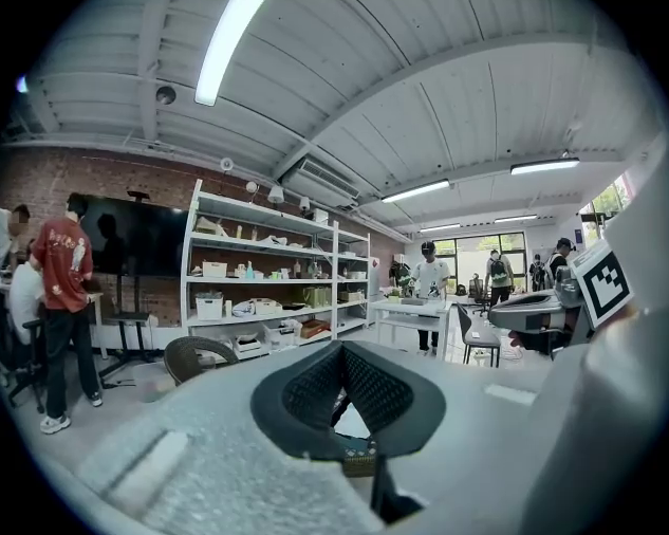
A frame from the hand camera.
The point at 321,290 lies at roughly 2.34 m from the camera.
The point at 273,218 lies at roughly 1.99 m from the camera.
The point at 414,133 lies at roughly 1.51 m from the camera.
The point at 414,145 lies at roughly 1.71 m from the camera.
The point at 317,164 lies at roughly 2.20 m from the camera.
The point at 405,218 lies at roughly 4.50 m from the camera.
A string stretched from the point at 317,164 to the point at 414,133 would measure 1.45 m.
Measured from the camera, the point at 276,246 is 1.84 m away.
